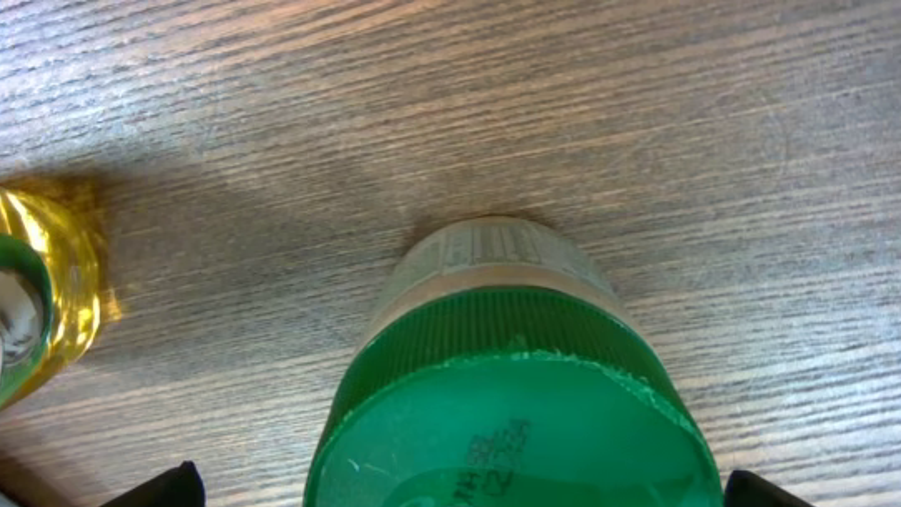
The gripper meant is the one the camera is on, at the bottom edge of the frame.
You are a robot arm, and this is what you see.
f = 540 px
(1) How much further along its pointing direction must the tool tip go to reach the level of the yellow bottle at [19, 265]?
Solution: 4.9 cm
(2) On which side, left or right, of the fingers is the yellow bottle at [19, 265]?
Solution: left
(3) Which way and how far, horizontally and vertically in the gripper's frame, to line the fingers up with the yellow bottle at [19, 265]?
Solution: left by 10.8 cm; up by 2.5 cm
